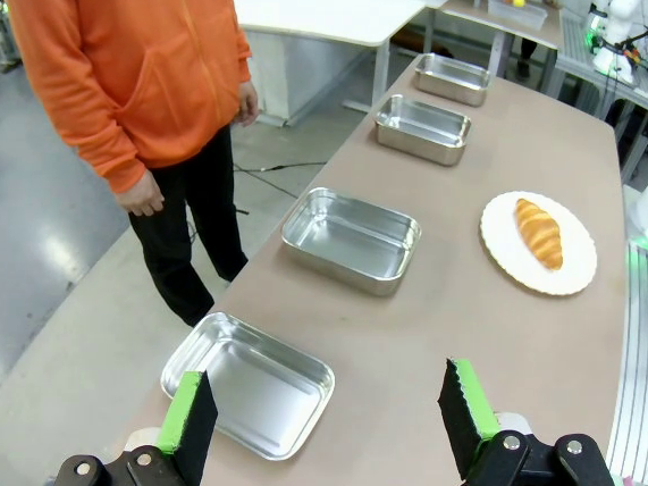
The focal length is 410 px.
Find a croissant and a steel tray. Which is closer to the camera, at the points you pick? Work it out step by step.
Croissant: pixel (538, 232), depth ≈ 59.0 cm
Steel tray: pixel (249, 384), depth ≈ 50.3 cm
Compare the depths: 50.3 < 59.0
Answer: steel tray
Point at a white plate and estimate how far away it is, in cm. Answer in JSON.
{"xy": [501, 244], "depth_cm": 60.7}
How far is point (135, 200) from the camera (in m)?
0.727
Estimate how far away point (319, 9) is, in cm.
130.4
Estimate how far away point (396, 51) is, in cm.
291.9
